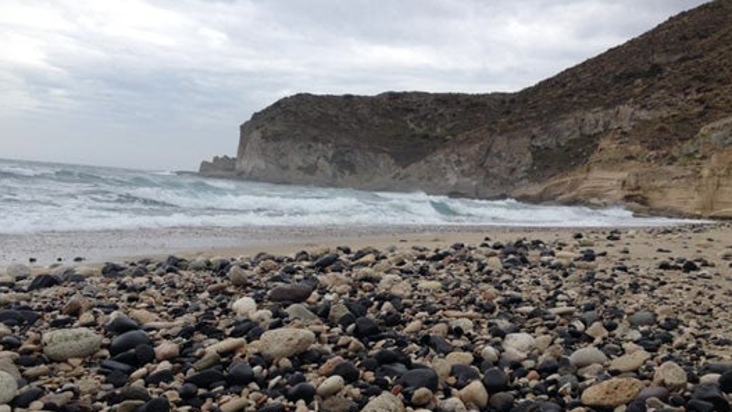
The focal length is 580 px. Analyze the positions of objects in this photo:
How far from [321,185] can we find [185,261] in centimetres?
5893

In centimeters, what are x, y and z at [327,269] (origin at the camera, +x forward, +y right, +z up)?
(630, -42, -69)

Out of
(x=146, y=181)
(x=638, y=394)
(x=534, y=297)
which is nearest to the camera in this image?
(x=638, y=394)

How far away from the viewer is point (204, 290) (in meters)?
5.16

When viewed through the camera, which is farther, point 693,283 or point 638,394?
point 693,283

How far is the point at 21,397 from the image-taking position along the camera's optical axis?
8.83 feet

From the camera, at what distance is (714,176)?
74.0 ft

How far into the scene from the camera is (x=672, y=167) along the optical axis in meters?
25.8

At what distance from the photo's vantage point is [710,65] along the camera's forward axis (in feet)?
117

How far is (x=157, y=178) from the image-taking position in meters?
36.8

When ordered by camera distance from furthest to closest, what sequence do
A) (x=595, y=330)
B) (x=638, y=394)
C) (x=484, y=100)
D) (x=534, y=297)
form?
(x=484, y=100)
(x=534, y=297)
(x=595, y=330)
(x=638, y=394)

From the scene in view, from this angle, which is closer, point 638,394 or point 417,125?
point 638,394

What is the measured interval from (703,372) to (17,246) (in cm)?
879

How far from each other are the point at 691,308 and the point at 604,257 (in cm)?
268

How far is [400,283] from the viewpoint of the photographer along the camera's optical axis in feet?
17.8

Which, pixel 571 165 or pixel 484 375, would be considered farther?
pixel 571 165

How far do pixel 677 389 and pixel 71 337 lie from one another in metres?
3.34

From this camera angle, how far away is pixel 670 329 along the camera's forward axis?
4136 mm

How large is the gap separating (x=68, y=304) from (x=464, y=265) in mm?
4112

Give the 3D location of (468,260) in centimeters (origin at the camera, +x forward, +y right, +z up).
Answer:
(696, 121, -64)

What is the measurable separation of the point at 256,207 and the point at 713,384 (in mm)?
19057

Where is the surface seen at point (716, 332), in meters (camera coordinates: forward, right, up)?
(4.09, 2.39, -0.86)

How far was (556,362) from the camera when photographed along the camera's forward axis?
3.43 m
